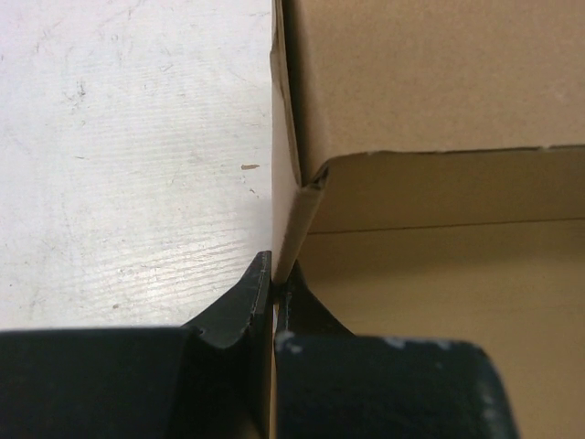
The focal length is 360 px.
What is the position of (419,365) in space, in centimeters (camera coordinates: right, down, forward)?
(1.1, 1.2, 3.1)

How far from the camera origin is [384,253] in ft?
0.760

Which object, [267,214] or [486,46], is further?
[267,214]

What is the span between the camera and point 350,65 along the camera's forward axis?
76 millimetres

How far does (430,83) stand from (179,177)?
19.5 centimetres

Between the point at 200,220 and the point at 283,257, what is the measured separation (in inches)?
5.95

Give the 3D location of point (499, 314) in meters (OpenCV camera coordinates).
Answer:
(0.137, 0.059, 0.233)

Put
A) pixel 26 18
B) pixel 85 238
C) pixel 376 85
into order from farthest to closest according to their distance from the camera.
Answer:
pixel 26 18 → pixel 85 238 → pixel 376 85

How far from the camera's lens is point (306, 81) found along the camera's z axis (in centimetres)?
7.5

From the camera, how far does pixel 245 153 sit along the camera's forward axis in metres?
0.249

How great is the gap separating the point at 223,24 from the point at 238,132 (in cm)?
8.7

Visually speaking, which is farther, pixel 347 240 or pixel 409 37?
pixel 347 240

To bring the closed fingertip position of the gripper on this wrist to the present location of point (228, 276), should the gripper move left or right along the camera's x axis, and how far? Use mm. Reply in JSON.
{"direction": "left", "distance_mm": 35}

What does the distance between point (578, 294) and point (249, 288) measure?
24.8 cm

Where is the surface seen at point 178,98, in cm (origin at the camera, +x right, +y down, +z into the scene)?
(-7.8, -8.8, 25.0)

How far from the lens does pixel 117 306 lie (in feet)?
0.721

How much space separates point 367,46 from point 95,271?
0.211m

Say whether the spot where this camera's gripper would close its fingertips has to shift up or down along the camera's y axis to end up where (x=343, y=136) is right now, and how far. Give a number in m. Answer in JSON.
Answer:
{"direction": "up", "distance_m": 0.033}

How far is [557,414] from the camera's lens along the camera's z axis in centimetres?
22.7

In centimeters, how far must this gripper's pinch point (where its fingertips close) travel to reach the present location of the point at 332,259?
8.6

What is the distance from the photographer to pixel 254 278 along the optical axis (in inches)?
4.44

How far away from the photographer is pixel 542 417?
22.7cm

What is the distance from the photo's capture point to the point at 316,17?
0.081 meters

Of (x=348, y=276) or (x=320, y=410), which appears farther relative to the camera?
(x=348, y=276)

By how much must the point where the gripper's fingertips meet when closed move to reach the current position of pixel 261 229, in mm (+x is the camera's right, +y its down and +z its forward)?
(-14, -13, 91)

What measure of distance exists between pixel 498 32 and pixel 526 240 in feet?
0.663

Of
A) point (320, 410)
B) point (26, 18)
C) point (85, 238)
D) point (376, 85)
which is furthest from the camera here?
point (26, 18)
